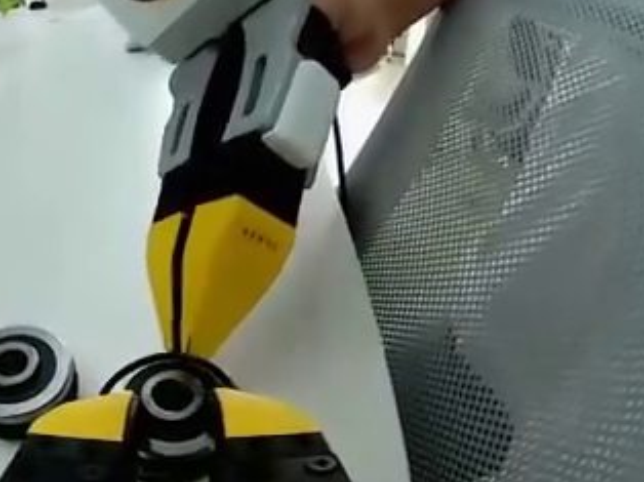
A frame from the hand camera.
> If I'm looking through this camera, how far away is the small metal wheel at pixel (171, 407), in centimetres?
12.0
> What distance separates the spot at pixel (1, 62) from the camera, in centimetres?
51.9
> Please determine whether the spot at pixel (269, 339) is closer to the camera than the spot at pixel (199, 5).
No
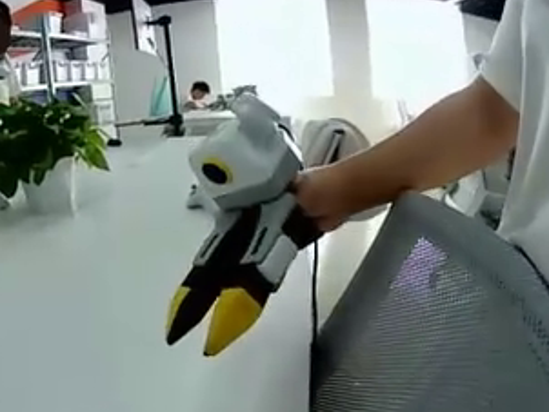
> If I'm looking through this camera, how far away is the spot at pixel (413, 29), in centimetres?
518.7
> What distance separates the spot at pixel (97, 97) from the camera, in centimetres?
423.7
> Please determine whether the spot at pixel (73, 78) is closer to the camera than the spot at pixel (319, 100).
Yes
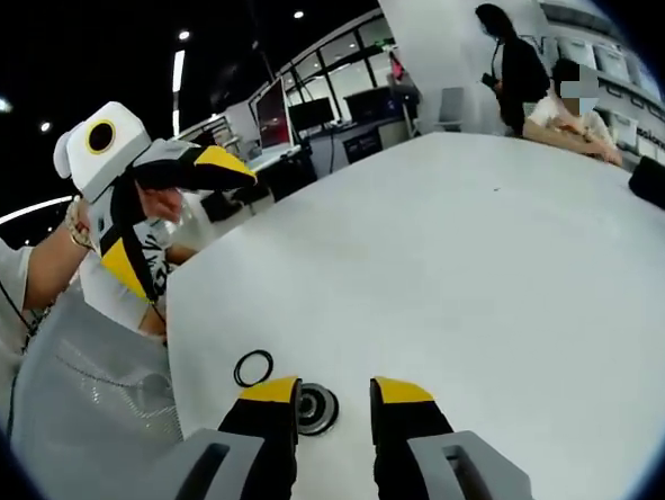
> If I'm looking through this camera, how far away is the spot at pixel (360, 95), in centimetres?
244.3
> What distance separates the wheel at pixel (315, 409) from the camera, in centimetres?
14.0
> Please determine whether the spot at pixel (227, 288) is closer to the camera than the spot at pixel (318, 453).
No
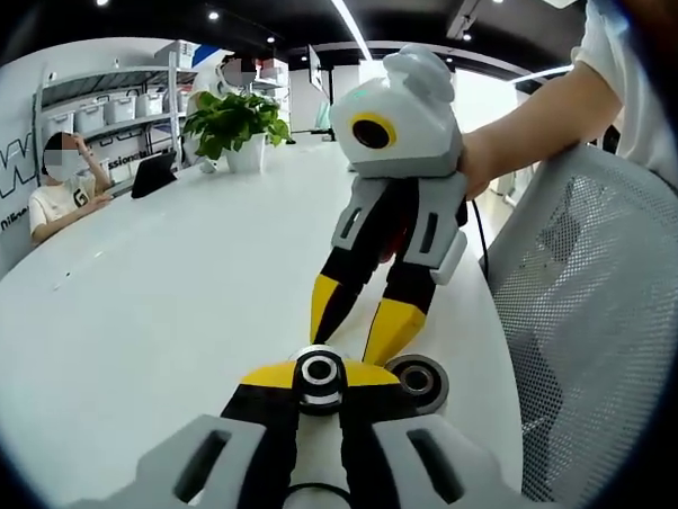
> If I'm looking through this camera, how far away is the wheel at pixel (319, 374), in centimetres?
11.8
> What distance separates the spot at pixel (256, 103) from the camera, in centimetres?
63.2
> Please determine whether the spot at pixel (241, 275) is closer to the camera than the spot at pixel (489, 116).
Yes
